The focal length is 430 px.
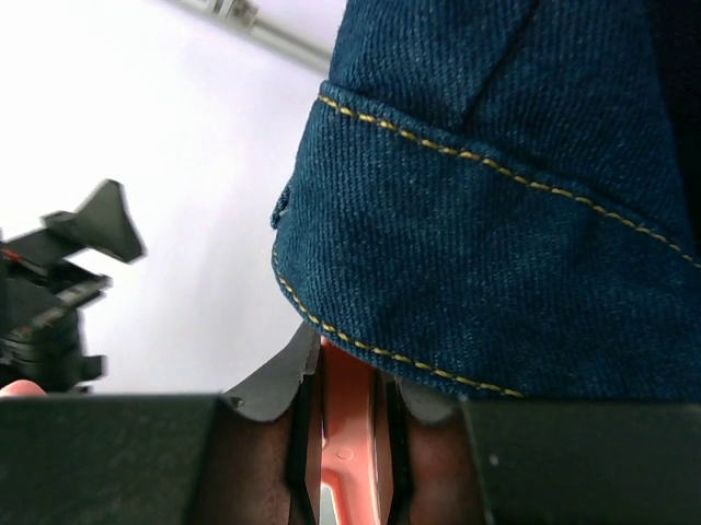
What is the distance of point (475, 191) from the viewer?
79 millimetres

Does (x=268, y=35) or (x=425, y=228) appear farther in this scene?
(x=268, y=35)

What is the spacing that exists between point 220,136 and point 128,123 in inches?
5.45

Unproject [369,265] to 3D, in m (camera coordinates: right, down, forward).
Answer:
(0.003, 0.000, 0.081)

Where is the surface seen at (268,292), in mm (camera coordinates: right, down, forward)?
(-158, 46, 789)

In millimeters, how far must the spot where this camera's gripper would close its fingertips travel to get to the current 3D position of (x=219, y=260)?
641

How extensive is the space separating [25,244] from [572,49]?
0.427m

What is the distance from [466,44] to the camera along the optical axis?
0.247 feet

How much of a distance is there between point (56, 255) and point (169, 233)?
351 mm

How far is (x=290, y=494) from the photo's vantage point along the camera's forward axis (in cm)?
6.3

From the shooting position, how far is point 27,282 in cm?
33.3

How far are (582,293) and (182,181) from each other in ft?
2.346

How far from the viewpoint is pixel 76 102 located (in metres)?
0.630

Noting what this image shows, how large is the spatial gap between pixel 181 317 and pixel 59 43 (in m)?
0.446

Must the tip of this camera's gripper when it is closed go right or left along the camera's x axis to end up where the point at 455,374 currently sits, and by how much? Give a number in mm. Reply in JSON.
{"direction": "right", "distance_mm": 22}

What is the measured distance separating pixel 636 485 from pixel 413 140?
0.202 ft

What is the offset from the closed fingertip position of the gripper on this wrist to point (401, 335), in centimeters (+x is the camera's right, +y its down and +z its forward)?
(1.1, -0.6, -6.6)

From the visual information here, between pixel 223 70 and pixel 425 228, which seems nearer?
pixel 425 228

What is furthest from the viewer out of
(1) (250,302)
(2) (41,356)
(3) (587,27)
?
(1) (250,302)

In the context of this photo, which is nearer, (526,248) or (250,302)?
(526,248)

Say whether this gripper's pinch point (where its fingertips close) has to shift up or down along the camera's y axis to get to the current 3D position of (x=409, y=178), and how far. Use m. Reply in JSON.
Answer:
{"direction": "up", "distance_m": 0.035}

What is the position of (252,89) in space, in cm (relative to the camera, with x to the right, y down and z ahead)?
(-17.5, -30.4, 72.7)

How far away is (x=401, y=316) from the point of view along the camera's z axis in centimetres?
8.3

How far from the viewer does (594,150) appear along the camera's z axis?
0.082 m

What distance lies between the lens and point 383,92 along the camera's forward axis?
0.079m

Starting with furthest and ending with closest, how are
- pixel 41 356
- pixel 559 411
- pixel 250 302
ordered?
pixel 250 302, pixel 41 356, pixel 559 411

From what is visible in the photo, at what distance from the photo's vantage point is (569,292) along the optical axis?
0.087 meters
